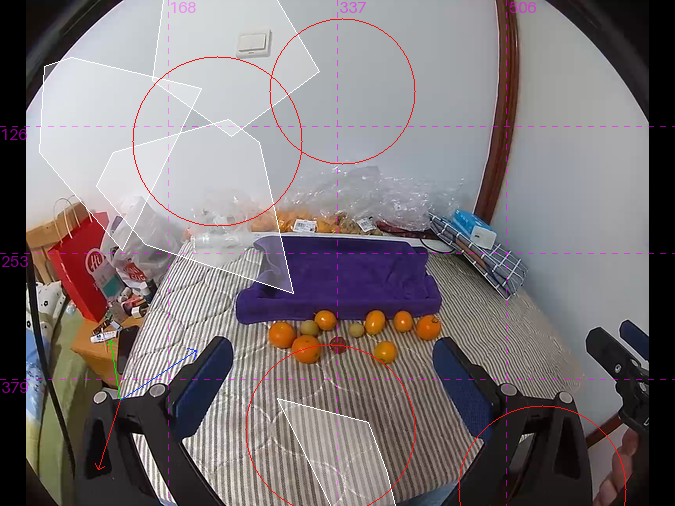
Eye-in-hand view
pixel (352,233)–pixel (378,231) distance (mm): 70
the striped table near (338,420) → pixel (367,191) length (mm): 569
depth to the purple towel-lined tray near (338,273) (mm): 489
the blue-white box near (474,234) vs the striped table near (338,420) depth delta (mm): 325
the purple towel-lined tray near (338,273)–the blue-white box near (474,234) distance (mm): 406
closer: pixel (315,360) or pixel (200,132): pixel (315,360)
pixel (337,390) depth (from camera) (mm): 291
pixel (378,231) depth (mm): 614
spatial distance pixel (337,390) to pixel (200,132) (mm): 672
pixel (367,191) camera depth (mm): 643
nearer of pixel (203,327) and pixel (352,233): pixel (203,327)
